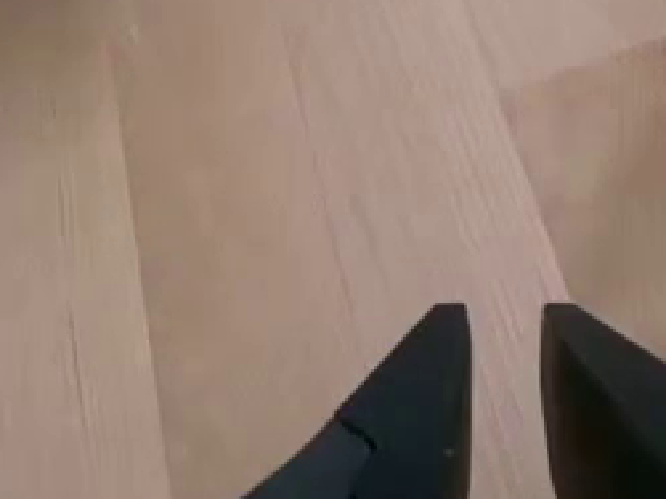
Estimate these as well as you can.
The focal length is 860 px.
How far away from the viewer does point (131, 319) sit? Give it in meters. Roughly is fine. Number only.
0.21
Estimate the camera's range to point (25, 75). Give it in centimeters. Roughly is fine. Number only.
24
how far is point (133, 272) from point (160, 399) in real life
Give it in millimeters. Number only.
32
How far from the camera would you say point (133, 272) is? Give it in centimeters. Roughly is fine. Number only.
21
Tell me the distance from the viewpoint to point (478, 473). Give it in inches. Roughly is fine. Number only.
7
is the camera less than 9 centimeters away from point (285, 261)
nope
